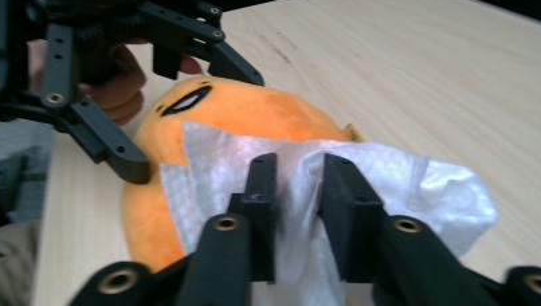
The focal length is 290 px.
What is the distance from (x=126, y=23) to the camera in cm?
16.4

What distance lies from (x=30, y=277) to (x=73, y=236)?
0.433 ft

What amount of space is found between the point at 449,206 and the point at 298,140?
0.049 m

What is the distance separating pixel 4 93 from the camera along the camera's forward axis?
0.123 meters

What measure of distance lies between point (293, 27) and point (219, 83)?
0.323 meters

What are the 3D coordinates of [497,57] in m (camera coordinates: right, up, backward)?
(0.264, 0.112, -0.337)

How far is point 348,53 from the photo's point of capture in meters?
0.362

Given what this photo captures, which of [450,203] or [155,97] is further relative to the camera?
[155,97]

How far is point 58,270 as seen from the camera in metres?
0.189

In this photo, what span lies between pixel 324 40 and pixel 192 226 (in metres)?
0.355

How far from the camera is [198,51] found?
17.6 cm

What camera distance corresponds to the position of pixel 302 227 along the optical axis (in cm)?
8.3

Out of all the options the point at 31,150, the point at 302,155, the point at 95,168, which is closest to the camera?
the point at 302,155

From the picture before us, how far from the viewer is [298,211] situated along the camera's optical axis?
3.29 inches

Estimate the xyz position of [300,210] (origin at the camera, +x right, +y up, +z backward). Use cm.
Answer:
(0.9, -1.6, -8.4)

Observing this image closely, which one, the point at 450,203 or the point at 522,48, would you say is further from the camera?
the point at 522,48

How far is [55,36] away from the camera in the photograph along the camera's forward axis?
0.140m

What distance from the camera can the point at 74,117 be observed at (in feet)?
0.410

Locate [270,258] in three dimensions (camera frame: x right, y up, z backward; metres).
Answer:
(0.000, -0.025, -0.068)

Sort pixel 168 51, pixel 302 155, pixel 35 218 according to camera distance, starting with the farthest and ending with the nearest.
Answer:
pixel 35 218, pixel 168 51, pixel 302 155

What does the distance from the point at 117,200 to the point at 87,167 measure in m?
0.055

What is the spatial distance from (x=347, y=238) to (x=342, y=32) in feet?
1.282

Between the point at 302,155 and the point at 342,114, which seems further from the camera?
the point at 342,114
